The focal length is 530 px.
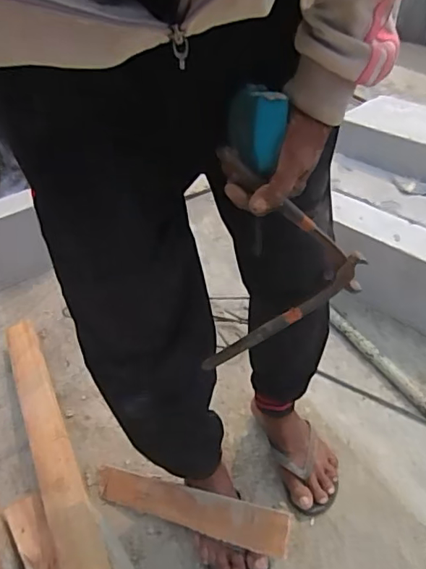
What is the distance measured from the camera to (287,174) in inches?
20.30

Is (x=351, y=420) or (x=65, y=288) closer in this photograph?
(x=65, y=288)

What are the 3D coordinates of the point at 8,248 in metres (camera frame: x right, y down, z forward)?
(-0.544, -0.094, 1.435)

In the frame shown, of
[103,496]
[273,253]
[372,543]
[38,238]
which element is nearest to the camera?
[273,253]

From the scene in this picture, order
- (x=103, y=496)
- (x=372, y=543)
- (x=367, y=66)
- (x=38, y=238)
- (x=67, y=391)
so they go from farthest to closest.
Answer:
(x=38, y=238), (x=67, y=391), (x=103, y=496), (x=372, y=543), (x=367, y=66)

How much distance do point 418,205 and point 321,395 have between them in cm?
50.0

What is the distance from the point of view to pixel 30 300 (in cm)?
137.5

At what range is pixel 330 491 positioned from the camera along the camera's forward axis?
0.876 meters

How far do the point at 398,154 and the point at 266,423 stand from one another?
2.493 feet

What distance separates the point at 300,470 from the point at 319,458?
46mm

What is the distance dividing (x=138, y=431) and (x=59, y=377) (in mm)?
486

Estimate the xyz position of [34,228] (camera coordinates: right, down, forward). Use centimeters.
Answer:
(-47.7, -14.9, 144.1)

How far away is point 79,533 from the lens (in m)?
0.781

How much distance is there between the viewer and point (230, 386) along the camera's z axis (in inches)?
43.13

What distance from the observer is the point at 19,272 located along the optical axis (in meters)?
1.438

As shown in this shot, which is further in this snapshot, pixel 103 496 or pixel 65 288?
pixel 103 496

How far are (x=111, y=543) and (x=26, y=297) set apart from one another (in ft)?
2.478

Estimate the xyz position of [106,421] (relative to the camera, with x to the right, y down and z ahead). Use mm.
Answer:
(-214, 279, 1070)

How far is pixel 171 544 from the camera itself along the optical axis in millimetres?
861

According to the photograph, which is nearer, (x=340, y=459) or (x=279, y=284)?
(x=279, y=284)

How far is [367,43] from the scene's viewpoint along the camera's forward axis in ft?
1.542

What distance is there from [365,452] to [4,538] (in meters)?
0.637

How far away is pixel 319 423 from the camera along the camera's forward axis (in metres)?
1.004
